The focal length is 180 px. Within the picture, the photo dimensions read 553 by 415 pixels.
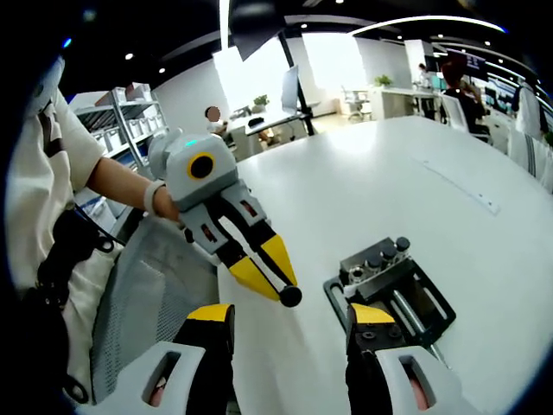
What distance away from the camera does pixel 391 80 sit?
105.38 inches

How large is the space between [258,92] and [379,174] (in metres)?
4.025

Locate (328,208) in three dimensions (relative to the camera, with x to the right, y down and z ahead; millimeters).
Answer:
(88, -23, 366)

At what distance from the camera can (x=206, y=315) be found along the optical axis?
0.081 metres

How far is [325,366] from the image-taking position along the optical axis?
0.161 metres

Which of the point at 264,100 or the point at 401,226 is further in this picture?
the point at 264,100

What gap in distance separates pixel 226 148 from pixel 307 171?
371 mm

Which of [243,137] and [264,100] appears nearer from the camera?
[243,137]

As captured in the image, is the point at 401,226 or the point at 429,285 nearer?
the point at 429,285

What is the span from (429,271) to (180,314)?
1.255 ft

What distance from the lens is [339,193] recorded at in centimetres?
39.5

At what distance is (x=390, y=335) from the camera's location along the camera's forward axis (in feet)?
0.207

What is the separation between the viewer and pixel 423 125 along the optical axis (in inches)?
25.16

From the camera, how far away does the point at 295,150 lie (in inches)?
26.21

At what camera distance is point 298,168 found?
1.770ft

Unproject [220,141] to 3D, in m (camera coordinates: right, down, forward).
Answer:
(-0.060, -0.074, 0.154)

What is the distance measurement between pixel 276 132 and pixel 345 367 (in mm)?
3703

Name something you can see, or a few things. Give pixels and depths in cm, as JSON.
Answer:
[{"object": "dark rubber stopper", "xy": [291, 296], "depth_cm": 13.8}]
